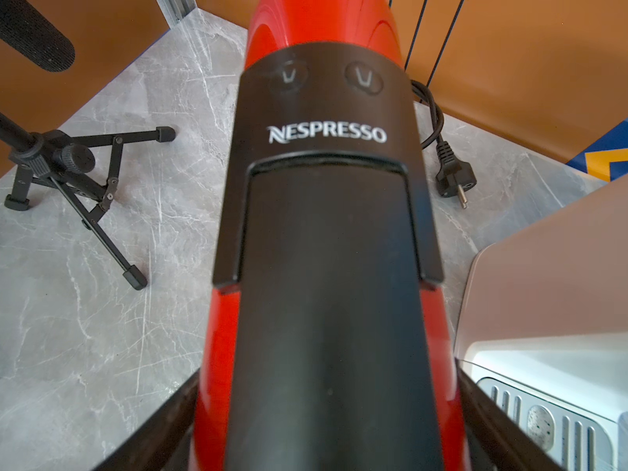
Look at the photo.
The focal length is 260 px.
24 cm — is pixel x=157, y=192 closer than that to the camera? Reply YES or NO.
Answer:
NO
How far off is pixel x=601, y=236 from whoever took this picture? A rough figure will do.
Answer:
It's roughly 12 cm from the lens.
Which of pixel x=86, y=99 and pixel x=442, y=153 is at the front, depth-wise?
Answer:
Pixel x=442, y=153, I think.
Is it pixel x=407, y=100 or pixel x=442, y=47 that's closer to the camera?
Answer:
Pixel x=407, y=100 sits closer.
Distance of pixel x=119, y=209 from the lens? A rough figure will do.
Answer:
Roughly 30 cm.
